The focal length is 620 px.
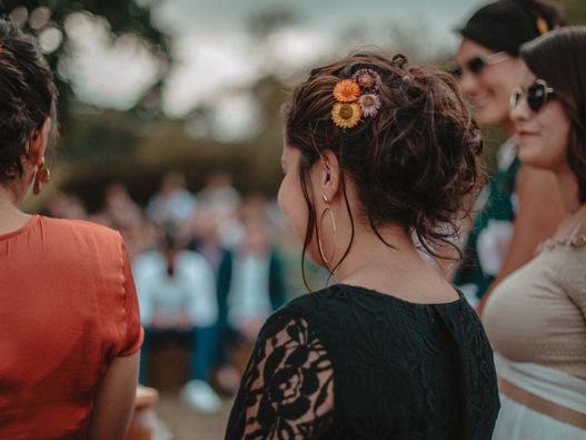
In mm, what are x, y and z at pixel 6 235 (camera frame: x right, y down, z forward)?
(-704, 38, 1540)

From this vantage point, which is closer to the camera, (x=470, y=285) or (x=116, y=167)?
(x=470, y=285)

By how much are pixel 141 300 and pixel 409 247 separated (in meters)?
6.62

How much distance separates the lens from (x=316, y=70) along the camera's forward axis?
159 centimetres

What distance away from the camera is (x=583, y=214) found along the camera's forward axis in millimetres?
2143

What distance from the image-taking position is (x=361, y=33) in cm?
2017

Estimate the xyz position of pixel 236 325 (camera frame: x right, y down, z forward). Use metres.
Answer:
(-0.73, 1.35, 7.97)

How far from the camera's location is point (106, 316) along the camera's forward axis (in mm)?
1609

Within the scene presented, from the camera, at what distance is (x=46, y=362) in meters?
1.52

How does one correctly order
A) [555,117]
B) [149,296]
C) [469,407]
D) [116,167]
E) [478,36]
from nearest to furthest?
[469,407]
[555,117]
[478,36]
[149,296]
[116,167]

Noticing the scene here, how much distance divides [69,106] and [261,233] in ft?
16.6

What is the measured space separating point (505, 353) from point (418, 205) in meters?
1.04

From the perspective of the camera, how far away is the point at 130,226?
7.92m

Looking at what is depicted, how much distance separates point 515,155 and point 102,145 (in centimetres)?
1277

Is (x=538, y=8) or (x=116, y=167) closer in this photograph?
(x=538, y=8)

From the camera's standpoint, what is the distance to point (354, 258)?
147 centimetres

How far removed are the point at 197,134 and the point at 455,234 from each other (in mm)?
26015

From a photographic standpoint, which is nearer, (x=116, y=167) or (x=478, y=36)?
(x=478, y=36)

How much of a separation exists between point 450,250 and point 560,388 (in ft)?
2.52

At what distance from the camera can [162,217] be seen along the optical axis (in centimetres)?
1390

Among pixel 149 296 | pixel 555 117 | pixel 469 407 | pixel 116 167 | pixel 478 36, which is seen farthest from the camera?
pixel 116 167

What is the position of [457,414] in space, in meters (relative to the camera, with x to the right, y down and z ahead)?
(0.37, 0.43, 1.38)

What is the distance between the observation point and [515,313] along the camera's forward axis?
2140 mm
